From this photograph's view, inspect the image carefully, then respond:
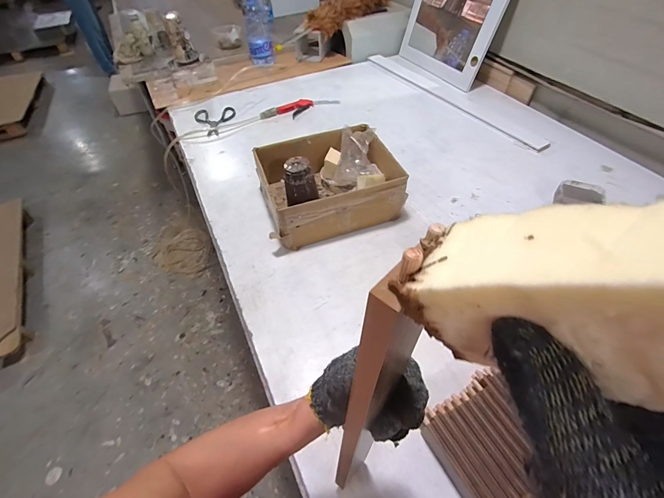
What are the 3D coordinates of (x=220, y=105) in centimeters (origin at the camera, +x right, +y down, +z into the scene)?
(-41.8, -53.8, 123.8)

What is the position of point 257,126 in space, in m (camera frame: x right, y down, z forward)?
(-0.259, -0.422, 1.138)

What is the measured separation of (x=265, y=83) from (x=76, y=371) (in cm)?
153.2

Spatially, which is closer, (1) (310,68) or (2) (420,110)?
(2) (420,110)

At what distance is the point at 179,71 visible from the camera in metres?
1.339

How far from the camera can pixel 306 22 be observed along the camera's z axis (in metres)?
1.445

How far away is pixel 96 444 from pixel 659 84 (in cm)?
229.8

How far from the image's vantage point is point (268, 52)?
4.833 ft

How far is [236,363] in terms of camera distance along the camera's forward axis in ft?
4.899

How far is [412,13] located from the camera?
143.1cm

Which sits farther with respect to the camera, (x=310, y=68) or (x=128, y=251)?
(x=128, y=251)

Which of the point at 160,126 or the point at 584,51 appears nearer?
the point at 584,51

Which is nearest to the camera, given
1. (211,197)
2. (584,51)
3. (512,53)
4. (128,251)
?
(211,197)

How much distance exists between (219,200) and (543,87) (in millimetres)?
1172

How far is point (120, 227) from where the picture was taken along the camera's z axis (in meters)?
2.079

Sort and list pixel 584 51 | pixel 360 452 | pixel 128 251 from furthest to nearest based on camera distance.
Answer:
pixel 128 251
pixel 584 51
pixel 360 452

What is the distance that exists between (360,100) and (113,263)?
5.399 ft

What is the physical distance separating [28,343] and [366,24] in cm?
215.8

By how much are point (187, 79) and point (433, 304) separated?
1.553 meters

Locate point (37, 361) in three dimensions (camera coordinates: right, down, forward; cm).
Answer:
(-136.8, 52.3, 153.0)

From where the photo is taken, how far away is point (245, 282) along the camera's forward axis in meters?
0.733

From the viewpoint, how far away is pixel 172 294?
5.762 ft

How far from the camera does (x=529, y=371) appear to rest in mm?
111
